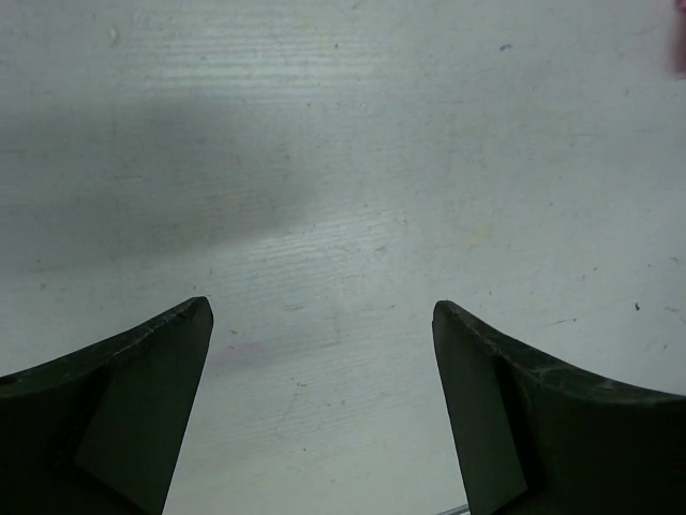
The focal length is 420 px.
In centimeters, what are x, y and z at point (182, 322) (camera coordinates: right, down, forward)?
(-4.5, 1.8, 12.5)

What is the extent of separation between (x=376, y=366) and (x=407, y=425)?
0.060 m

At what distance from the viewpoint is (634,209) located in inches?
11.57

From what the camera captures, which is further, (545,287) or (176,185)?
(545,287)

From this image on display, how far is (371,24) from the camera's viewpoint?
0.203 meters

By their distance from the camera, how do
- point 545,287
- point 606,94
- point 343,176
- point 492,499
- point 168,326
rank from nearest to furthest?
point 492,499 → point 168,326 → point 343,176 → point 606,94 → point 545,287

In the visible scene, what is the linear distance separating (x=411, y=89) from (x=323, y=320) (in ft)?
0.447

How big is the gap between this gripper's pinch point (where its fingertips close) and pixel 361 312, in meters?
0.109

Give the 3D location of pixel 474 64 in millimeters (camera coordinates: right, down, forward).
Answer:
(75, -106, 225)

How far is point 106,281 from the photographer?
0.206 m

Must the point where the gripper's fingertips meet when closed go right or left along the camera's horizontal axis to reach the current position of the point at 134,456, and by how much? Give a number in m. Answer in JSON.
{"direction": "left", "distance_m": 0.041}

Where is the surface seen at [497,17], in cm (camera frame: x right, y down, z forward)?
(8.6, -12.9, 22.0)

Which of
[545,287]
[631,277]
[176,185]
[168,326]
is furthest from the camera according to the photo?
[631,277]

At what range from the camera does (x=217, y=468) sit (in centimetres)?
26.1

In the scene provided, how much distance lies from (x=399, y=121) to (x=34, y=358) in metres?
0.222

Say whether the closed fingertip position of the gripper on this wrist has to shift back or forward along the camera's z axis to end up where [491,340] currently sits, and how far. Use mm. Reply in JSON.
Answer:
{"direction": "back", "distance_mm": 47}

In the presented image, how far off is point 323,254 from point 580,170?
17.7 centimetres

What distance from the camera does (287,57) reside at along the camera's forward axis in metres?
0.197

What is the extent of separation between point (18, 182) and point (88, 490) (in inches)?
6.21

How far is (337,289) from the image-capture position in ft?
0.804

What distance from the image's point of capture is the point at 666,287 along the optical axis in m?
0.331

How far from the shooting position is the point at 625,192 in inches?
11.27

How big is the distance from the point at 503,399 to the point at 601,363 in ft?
1.034

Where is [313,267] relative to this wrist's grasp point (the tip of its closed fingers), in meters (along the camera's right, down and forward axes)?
(-0.007, -0.013, 0.087)

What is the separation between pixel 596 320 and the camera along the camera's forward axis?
32.0 centimetres

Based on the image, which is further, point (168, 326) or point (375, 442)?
point (375, 442)

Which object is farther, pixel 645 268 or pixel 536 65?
pixel 645 268
